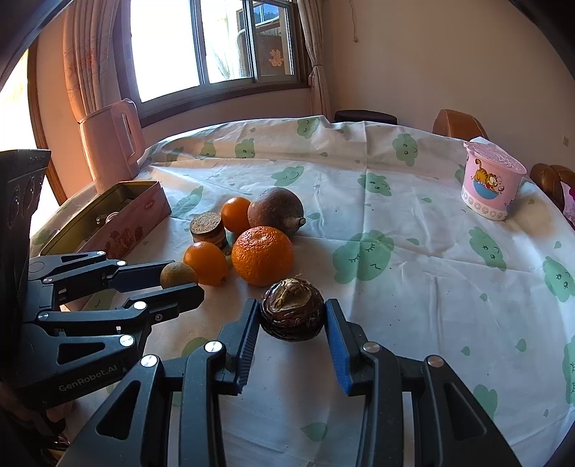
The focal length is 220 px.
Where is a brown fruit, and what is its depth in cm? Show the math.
Pixel: (276, 208)
Edge pixels: (250, 203), (303, 216)
Apparent size = √((303 − 250)² + (216 − 203)²) = 55 px
Real size ≈ 4.7 cm
Distance from the camera = focal length × real size / apparent size = 220 × 4.7 / 55 = 18.8 cm
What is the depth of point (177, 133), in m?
1.115
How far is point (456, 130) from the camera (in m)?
0.806
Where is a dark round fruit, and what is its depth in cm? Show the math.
Pixel: (292, 313)
Edge pixels: (260, 309), (323, 309)
Apparent size = 323 − 260 = 63 px
Real size ≈ 3.3 cm
Distance from the camera = focal length × real size / apparent size = 220 × 3.3 / 63 = 11.5 cm
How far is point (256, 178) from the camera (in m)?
0.318
